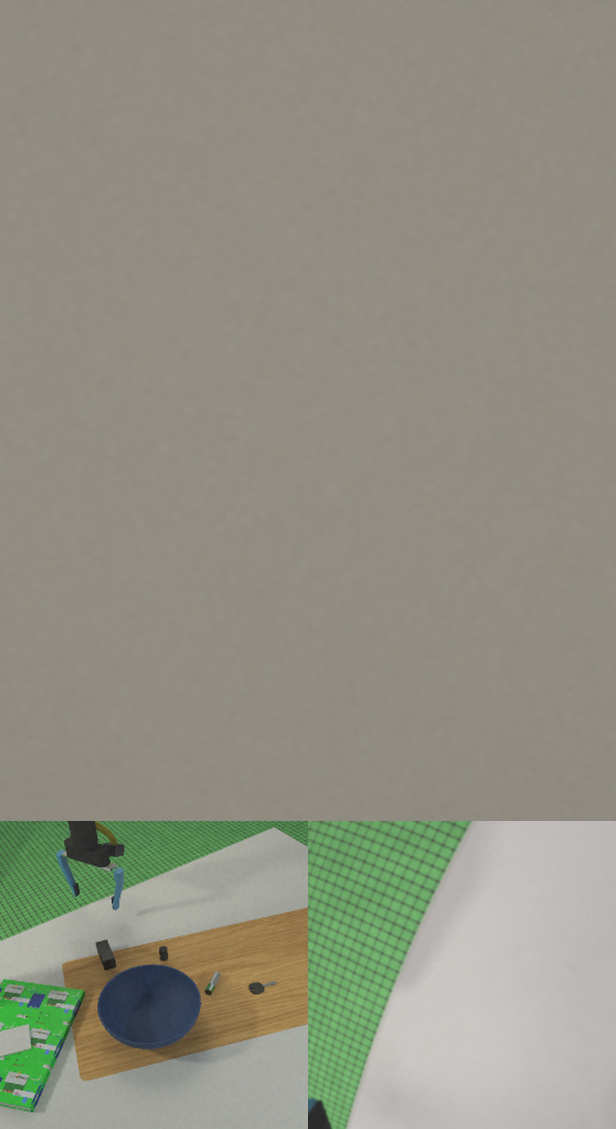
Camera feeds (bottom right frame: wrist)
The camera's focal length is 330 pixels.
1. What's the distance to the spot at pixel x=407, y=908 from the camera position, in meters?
The depth is 0.808m.
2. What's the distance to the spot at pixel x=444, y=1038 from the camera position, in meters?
The depth is 0.122m.
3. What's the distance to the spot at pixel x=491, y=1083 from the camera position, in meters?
The depth is 0.125m.
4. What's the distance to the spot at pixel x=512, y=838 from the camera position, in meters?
The depth is 0.099m.
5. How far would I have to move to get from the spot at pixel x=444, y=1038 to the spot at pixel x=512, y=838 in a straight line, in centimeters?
Close to 7.5cm.
